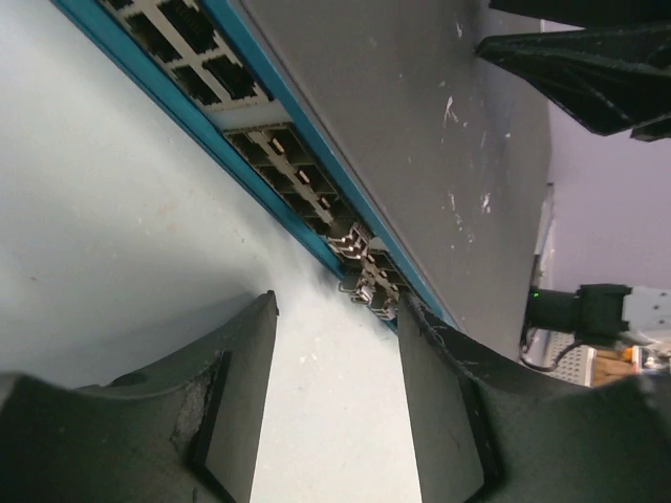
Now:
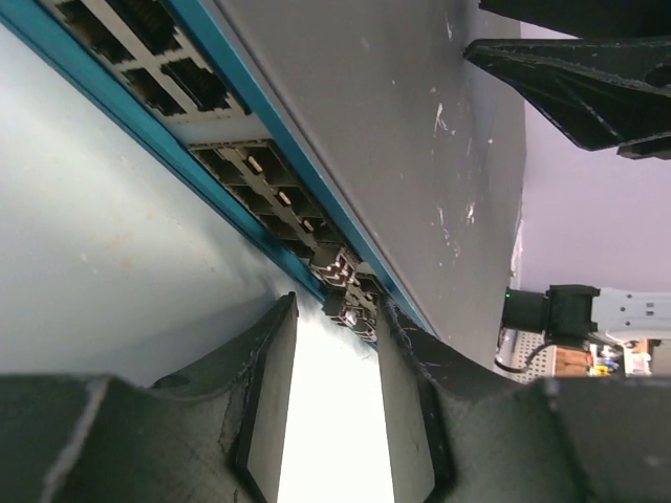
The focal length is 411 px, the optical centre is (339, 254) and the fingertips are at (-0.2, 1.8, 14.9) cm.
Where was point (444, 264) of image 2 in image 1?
[456, 247]
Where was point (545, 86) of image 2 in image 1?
[556, 77]
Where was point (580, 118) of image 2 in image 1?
[591, 105]
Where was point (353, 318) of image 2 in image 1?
[369, 294]
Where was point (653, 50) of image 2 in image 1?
[655, 35]
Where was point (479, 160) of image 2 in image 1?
[495, 153]
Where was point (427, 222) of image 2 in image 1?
[437, 205]
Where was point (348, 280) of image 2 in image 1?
[362, 253]
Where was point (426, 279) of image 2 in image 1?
[436, 258]
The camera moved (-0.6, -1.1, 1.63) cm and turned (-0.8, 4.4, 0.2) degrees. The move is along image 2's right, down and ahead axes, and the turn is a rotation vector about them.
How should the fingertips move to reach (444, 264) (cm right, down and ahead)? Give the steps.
In image 1: (456, 247)
Lens distortion: small
Without the rotation = (456, 247) rotated by (0.8, -4.4, -0.2) degrees = (423, 241)
Parallax in y = 241 - 264 = -23 px
Pixels from centre = 241 - 254 = -13 px
Depth = (focal length * move down - pixels from centre * move ahead) / parallax = (411 * (-1.1) - (-13) * 1.63) / (-23) = (-452.1 - (-21.19)) / (-23) = -430.91 / (-23) = 18.7 cm
Right of the camera = (x - centre x) * depth / focal length = (444 - 339) * 18.7 / 411 = 4.8 cm
Down from the camera = (y - centre y) * depth / focal length = (264 - 254) * 18.7 / 411 = 0.5 cm
Offset = (right, down, depth) - fingertips = (4.8, 0.5, 18.7) - (-0.2, 1.8, 14.9) = (5.0, -1.3, 3.8) cm
Between the fingers? no
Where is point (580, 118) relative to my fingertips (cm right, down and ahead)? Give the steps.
In image 1: (591, 105)
Lens distortion: small
Without the rotation = (591, 105) rotated by (0.8, -4.4, -0.2) degrees = (550, 104)
Parallax in x = 550 - 580 = -30 px
Pixels from centre = 550 - 339 = 211 px
Depth = (focal length * move right - pixels from centre * move ahead) / parallax = (411 * (-0.6) - 211 * 1.63) / (-30) = (-246.6 - 343.93) / (-30) = -590.53 / (-30) = 19.7 cm
Right of the camera ≈ 11.7 cm
Down from the camera ≈ -6.6 cm
Offset = (right, down, depth) - fingertips = (11.7, -6.6, 19.7) - (-0.2, 1.8, 14.9) = (11.9, -8.4, 4.8) cm
Between the fingers? no
